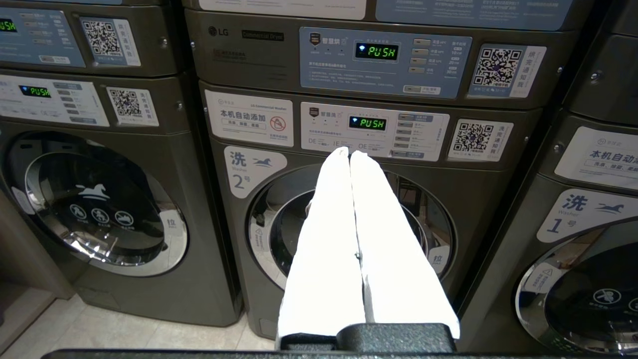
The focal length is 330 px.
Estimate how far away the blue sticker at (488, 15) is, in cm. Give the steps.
Real size ~ 28.2 cm
Edges: (376, 15), (566, 15)
Size in the image = 566 - 376 = 190 px
Depth = focal length * real size / size in the image = 330 * 28.2 / 190 = 49.0 cm
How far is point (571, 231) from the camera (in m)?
0.684
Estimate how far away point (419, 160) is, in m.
0.664
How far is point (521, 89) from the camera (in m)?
0.561
